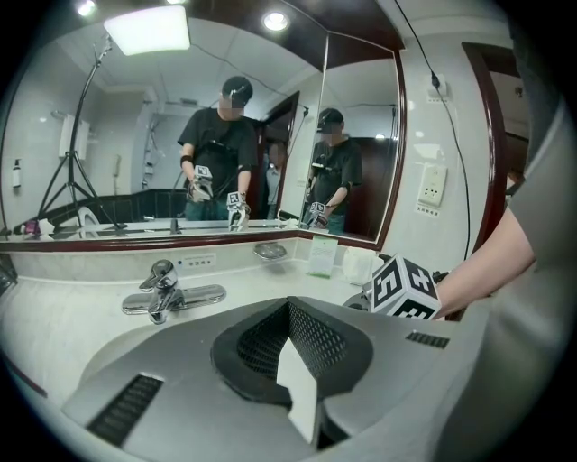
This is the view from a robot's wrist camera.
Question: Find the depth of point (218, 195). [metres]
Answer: 0.899 metres

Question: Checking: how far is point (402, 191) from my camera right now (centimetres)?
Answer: 44.9 centimetres

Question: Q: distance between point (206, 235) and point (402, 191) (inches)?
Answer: 28.9 inches

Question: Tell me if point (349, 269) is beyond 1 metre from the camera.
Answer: no

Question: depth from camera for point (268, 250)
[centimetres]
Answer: 44.4 centimetres

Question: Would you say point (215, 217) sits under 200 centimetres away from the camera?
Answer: yes

